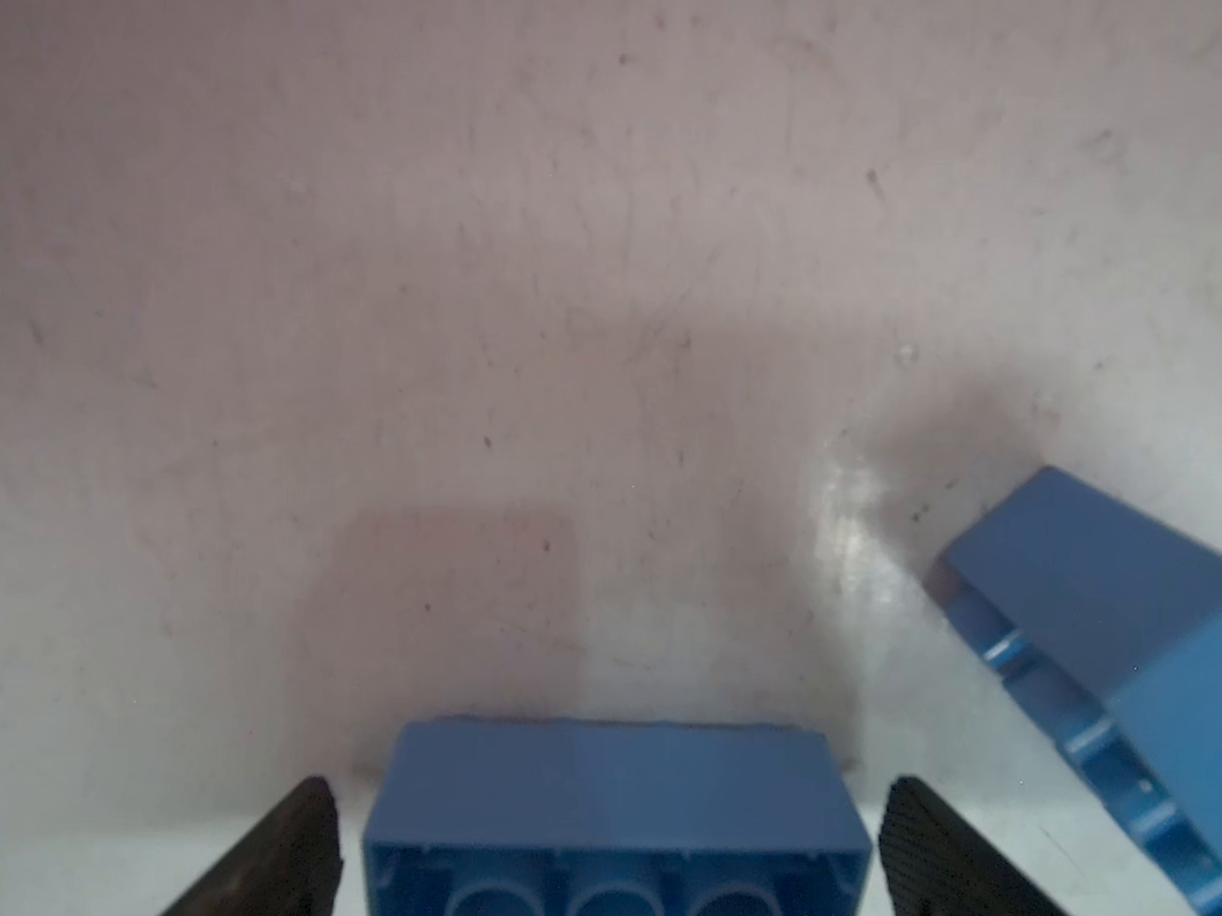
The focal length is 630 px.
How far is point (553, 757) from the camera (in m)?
0.090
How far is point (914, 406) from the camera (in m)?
0.086
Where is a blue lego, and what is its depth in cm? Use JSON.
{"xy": [608, 871], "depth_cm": 8.2}
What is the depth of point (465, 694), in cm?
9.8
